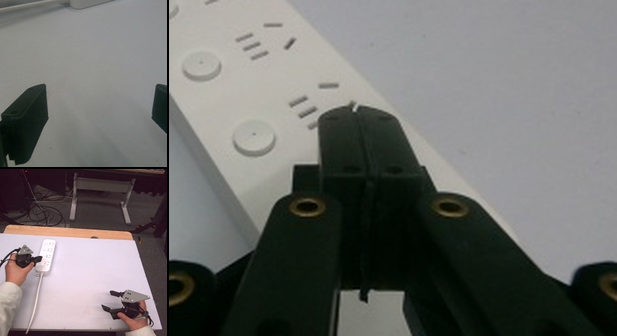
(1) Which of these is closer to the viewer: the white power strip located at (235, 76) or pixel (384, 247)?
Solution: pixel (384, 247)
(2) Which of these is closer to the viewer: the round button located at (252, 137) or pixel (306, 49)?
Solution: round button located at (252, 137)
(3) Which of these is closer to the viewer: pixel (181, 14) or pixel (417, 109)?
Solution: pixel (181, 14)
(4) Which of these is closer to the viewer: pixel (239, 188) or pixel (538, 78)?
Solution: pixel (239, 188)
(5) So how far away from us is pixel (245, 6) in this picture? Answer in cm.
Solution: 17.7
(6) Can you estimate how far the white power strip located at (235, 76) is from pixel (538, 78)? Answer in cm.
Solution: 15.5
